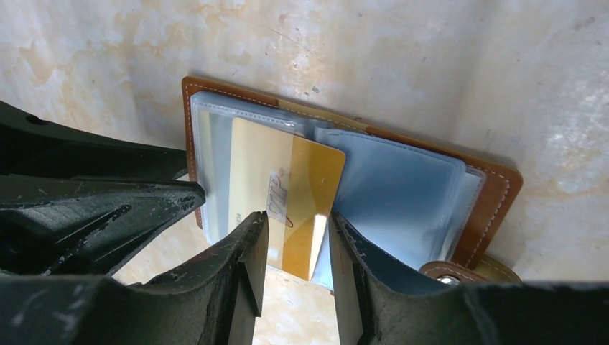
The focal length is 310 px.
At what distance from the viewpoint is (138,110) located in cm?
20.1

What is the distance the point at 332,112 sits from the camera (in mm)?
136

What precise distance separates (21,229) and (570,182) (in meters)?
0.217

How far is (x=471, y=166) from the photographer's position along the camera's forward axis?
0.114 m

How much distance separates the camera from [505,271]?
0.410 ft

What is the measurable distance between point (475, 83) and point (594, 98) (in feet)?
0.107

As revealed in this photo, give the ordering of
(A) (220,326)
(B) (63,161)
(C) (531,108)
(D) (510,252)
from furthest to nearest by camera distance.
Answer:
(B) (63,161) > (D) (510,252) > (C) (531,108) > (A) (220,326)

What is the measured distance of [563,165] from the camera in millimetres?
103

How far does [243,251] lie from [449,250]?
8.6 centimetres

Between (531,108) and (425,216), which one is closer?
(531,108)

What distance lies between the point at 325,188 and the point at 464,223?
5.8 cm

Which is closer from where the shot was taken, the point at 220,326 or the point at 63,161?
the point at 220,326

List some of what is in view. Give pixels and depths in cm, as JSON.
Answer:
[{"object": "gold card", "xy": [287, 194], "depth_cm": 15.1}]

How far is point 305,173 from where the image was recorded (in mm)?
141

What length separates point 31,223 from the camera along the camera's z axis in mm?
135

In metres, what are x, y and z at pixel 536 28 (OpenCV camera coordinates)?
(0.069, -0.044, 0.092)

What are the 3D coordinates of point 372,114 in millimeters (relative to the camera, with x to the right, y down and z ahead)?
(28, -25, 127)

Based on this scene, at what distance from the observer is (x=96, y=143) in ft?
0.534
